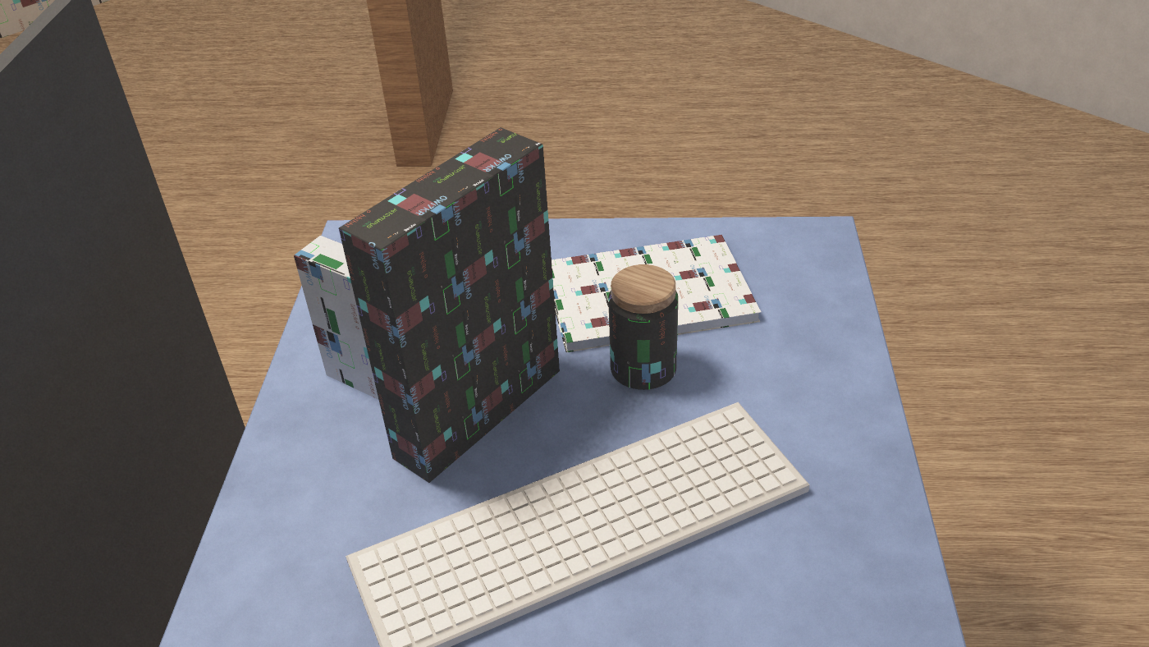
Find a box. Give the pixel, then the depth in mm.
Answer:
[456, 298], 978 mm

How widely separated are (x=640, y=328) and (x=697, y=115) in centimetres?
237.1

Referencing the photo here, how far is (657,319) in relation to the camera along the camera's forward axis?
1082 millimetres

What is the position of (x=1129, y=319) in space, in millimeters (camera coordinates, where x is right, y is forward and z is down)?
(1336, 2513, -9)

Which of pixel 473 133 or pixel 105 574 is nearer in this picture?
pixel 105 574

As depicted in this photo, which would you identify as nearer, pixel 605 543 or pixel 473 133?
pixel 605 543

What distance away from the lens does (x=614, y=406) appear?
1.137m

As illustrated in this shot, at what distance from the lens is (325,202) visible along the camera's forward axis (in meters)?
3.053

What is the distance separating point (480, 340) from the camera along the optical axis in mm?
1035

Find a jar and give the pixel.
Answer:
[643, 327]

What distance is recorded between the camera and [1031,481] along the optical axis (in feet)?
7.058

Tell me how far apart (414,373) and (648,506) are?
0.260 meters

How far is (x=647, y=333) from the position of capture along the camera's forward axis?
1.092 m

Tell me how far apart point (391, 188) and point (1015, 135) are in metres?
1.887

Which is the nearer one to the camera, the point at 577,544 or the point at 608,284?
the point at 577,544

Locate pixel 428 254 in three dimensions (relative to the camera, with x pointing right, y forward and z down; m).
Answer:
(-0.129, 0.921, -0.060)

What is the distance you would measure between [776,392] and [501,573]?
0.374 meters

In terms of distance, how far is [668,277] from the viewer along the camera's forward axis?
43.28 inches

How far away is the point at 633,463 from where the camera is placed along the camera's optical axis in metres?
1.054
